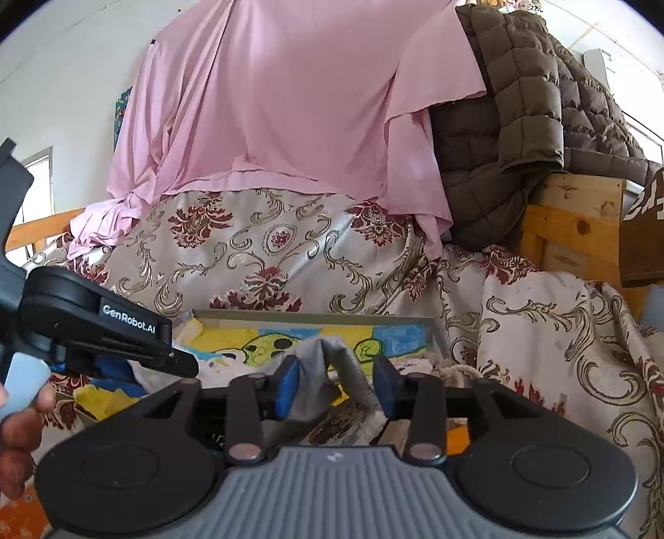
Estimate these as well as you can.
Q: Which object lies further away from the lens, the smooth pink sheet at <290, 103> or the brown quilted jacket at <518, 103>?
A: I think the smooth pink sheet.
Q: Measure the brown quilted jacket at <518, 103> to the spot at pixel <290, 317>, straight line.
A: Just about 54.3 centimeters.
Q: Estimate depth: the spot at pixel <252, 63>.
A: About 78.3 centimeters.
Q: How far is the tray at <315, 319> from where the picture was taken?
A: 40.9 centimeters.
Q: What's the distance to the spot at pixel <281, 304> from the camera position?
A: The spot at pixel <281, 304> sits about 46.1 centimeters away.
